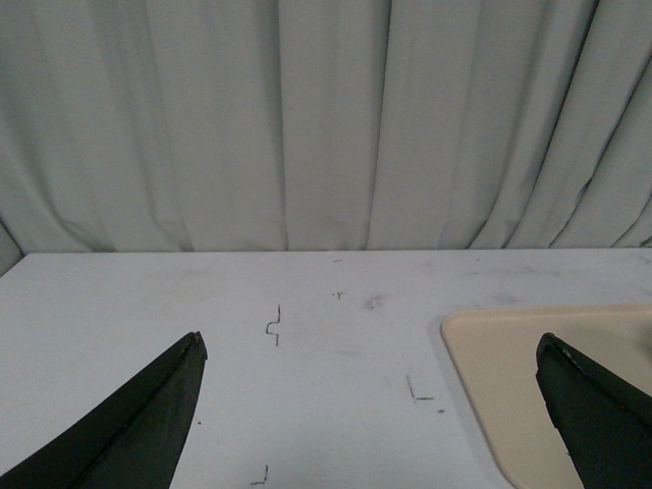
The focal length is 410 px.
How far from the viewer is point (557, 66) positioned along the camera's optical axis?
1.518ft

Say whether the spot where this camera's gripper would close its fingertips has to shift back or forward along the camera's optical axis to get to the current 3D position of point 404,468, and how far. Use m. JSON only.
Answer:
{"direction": "forward", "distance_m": 0.228}

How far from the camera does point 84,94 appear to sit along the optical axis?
0.461 m

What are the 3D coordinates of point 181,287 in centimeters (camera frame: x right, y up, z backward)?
(-19.2, -5.0, -54.2)

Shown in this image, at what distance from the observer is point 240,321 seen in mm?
485

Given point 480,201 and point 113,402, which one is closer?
point 113,402

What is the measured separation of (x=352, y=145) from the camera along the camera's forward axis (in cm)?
51.0

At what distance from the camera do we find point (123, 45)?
443 millimetres

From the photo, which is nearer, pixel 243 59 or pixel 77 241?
pixel 243 59

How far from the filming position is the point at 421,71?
17.99 inches

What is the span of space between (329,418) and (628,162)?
1.649ft

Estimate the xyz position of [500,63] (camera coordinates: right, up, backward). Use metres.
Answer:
(0.203, 0.217, -0.468)

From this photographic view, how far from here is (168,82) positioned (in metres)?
0.456

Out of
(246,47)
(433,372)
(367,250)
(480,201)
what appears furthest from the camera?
(367,250)

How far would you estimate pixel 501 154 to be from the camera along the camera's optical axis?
1.756 ft

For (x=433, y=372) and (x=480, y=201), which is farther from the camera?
(x=480, y=201)

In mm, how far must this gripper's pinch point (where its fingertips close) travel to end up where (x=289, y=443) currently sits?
290

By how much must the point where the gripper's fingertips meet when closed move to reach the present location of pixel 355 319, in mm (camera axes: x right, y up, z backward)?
(26, -61, -387)

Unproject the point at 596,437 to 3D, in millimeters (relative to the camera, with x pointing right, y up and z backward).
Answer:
(54, -37, -81)

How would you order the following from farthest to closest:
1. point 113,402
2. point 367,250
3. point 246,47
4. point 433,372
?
point 367,250 → point 246,47 → point 433,372 → point 113,402

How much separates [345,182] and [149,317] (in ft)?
0.983

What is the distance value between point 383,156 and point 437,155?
7.0 cm

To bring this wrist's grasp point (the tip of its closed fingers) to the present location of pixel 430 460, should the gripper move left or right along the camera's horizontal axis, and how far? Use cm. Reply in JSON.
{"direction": "right", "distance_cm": 7.8}

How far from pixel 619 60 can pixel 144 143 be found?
56.6 centimetres

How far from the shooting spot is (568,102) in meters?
0.485

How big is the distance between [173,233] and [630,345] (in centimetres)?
59.6

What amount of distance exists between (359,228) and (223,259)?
20.5 cm
